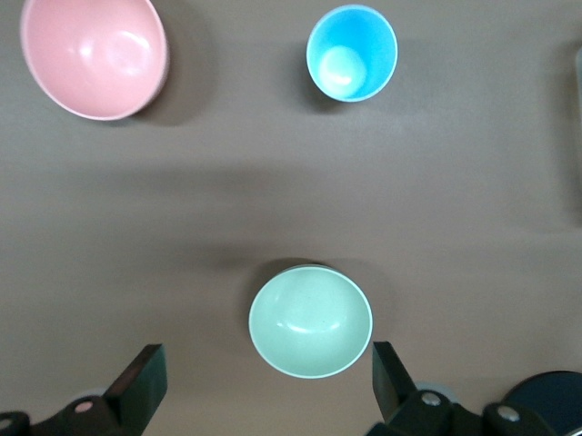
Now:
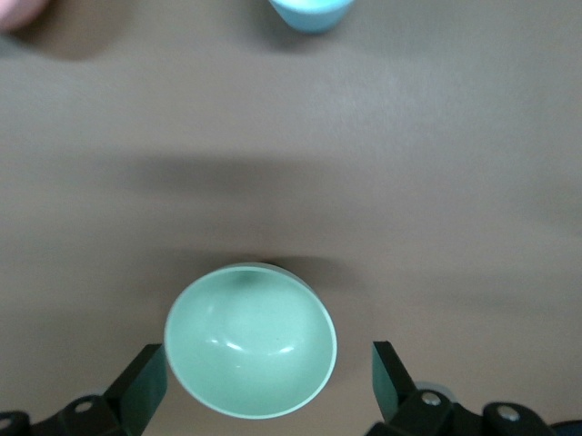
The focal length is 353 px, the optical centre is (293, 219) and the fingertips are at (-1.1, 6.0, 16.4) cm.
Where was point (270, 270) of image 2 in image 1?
[319, 267]
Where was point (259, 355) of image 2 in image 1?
[313, 332]
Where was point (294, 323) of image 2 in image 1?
[338, 307]
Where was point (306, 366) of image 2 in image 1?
[349, 338]
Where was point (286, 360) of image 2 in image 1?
[333, 334]
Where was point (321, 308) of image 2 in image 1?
[358, 291]
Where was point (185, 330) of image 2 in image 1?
[261, 318]
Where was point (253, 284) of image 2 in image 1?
[307, 280]
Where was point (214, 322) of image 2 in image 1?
[280, 310]
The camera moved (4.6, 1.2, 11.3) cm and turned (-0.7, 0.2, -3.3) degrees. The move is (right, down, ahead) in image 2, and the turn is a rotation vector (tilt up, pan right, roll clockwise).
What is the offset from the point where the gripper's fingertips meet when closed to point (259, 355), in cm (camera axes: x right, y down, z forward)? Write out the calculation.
Match in image 1: (313, 332)
Lens distortion: small
With the camera's turn undone = (313, 332) rotated by (0.7, -0.2, 3.3) degrees = (305, 328)
Disparity in x = 305 - 259 = 46 px
Pixels from centre = 305 - 293 = 12 px
Depth = (focal length · move right - pixels from centre · move ahead) / disparity = (353 · 4.6 - 12 · 11.3) / 46 = (1623.8 - 135.6) / 46 = 1488.2 / 46 = 32.4 cm
Right of the camera = (x - centre x) · depth / focal length = (259 - 293) · 32.4 / 353 = -3.1 cm
Down from the camera = (y - centre y) · depth / focal length = (355 - 219) · 32.4 / 353 = 12.5 cm
Offset = (right, down, depth) - fingertips = (-3.1, 12.5, 32.4) - (-1.1, 6.0, 16.4) = (-2.0, 6.5, 16.0) cm
Between the fingers? no
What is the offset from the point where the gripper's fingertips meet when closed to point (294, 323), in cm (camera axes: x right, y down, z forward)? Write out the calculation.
Match in image 1: (338, 307)
Lens distortion: small
With the camera's turn undone = (338, 307) rotated by (0.7, -0.2, 3.3) degrees = (332, 305)
Disparity in x = 332 - 294 = 38 px
Pixels from centre = 332 - 293 = 39 px
Depth = (focal length · move right - pixels from centre · move ahead) / disparity = (353 · 4.6 - 39 · 11.3) / 38 = (1623.8 - 440.7) / 38 = 1183.1 / 38 = 31.1 cm
Right of the camera = (x - centre x) · depth / focal length = (294 - 293) · 31.1 / 353 = 0.1 cm
Down from the camera = (y - centre y) · depth / focal length = (323 - 219) · 31.1 / 353 = 9.2 cm
Offset = (right, down, depth) - fingertips = (0.1, 9.2, 31.1) - (-1.1, 6.0, 16.4) = (1.2, 3.2, 14.7) cm
Between the fingers? no
